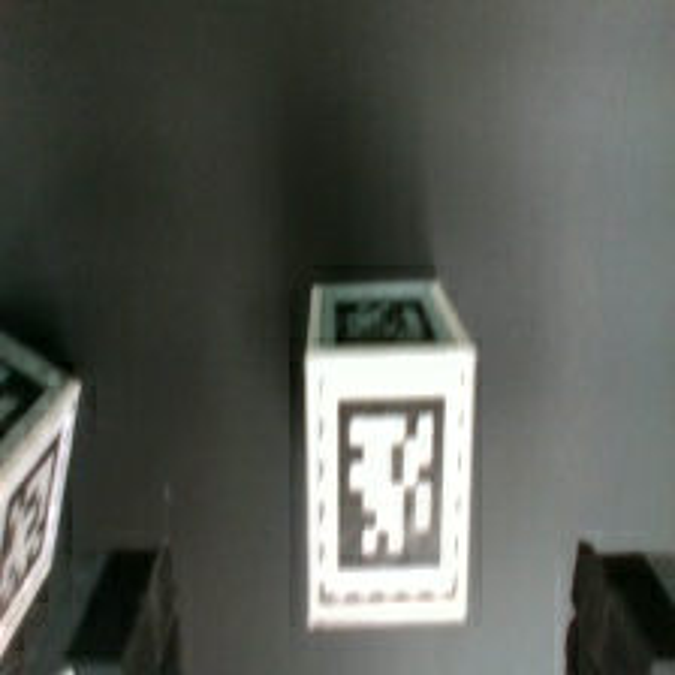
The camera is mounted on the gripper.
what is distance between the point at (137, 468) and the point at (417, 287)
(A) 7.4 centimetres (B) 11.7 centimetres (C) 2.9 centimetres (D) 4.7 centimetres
(A)
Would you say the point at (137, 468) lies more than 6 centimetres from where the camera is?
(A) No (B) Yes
(B)
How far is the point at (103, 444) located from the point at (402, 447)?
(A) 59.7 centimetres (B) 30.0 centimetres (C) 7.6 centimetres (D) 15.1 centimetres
(C)
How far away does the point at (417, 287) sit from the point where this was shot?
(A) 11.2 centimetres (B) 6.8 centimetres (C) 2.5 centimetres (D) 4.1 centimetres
(A)
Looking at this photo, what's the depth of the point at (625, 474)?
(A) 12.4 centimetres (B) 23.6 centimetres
(A)
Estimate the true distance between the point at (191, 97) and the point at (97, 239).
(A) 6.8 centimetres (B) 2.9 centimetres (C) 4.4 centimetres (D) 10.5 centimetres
(B)
